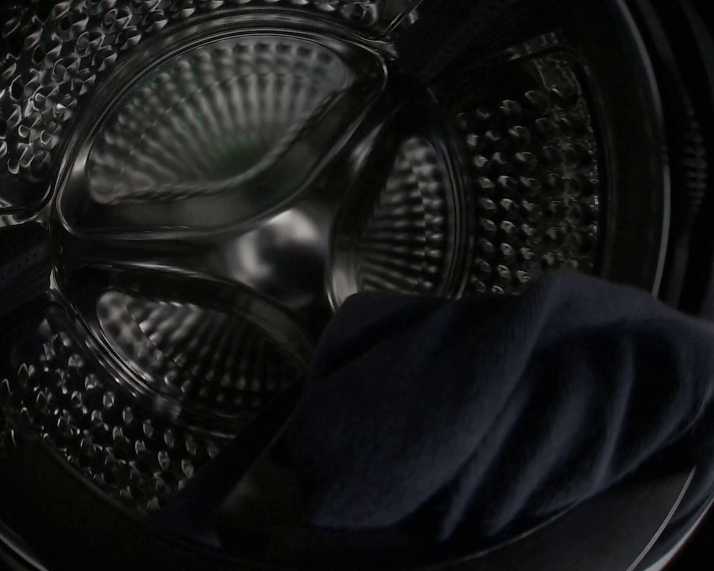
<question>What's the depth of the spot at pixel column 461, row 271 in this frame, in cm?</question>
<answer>The camera is 29.1 centimetres from the spot at pixel column 461, row 271.</answer>
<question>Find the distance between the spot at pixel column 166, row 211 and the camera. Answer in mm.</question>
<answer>Roughly 139 millimetres.</answer>
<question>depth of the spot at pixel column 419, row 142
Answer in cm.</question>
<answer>That's 22.9 centimetres.</answer>
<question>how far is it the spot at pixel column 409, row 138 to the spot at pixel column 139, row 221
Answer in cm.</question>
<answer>29.0 centimetres</answer>
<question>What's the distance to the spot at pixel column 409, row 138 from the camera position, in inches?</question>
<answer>The spot at pixel column 409, row 138 sits about 8.6 inches away.</answer>
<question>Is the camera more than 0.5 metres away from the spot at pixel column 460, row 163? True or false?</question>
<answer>false</answer>
